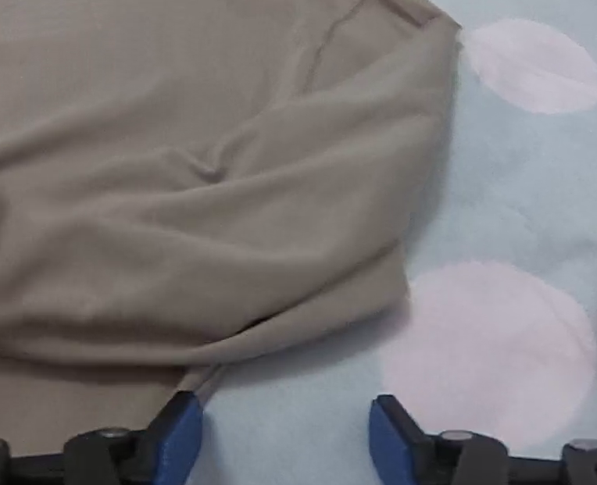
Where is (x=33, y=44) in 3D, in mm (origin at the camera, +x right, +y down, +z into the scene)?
(-133, -101, 263)

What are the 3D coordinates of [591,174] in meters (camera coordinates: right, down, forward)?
(0.120, -0.029, 0.219)

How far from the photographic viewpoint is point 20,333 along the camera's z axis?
0.172m

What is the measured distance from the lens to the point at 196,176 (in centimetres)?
21.1

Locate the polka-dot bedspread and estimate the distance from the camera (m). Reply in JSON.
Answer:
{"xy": [502, 180], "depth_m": 0.218}

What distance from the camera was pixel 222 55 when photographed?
0.252 metres

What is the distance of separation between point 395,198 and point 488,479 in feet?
0.422

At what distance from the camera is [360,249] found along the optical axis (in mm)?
188

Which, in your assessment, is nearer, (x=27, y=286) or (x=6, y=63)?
(x=27, y=286)

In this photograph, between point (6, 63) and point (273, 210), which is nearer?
point (273, 210)

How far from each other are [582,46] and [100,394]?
271 mm

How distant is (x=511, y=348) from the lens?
181 millimetres

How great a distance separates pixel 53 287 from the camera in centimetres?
17.3

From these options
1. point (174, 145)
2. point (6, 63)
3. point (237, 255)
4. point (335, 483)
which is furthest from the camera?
point (6, 63)

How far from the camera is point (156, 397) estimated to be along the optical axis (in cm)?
17.2

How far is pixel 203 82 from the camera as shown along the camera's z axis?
24.1 centimetres

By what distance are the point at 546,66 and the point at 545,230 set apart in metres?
0.097
